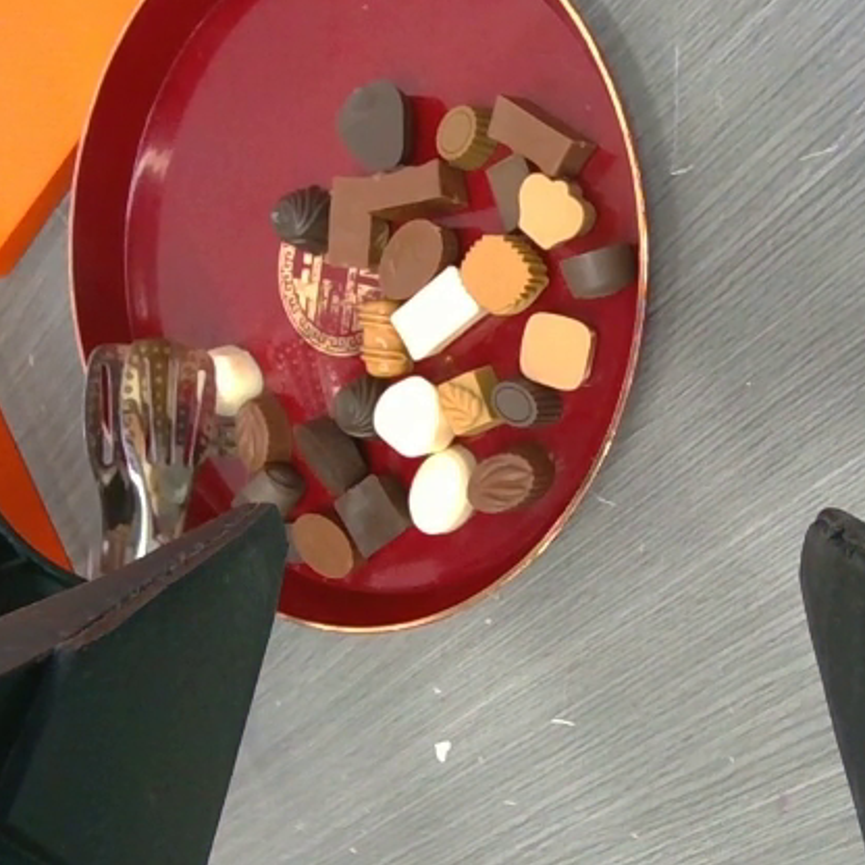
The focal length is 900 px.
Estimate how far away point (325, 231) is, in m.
0.381
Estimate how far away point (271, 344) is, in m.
0.414
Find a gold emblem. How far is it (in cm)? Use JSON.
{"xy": [321, 287], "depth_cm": 39.3}
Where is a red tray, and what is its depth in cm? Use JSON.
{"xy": [308, 3], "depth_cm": 38.2}
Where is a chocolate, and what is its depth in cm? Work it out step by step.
Location: (377, 107)
Opposite edges: (358, 88), (396, 164)
Span in pixels = √((396 − 358)² + (164 − 88)²) = 85 px
Physical span ≈ 3.4 cm
Depth = focal length × physical span / span in pixels = 900 × 3.4 / 85 = 36.0 cm
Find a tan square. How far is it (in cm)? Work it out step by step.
Location: (554, 339)
Opposite edges: (523, 343), (592, 360)
Span in pixels = √((592 − 523)² + (360 − 343)²) = 71 px
Physical span ≈ 2.7 cm
Depth = focal length × physical span / span in pixels = 900 × 2.7 / 71 = 34.2 cm
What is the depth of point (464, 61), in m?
0.349
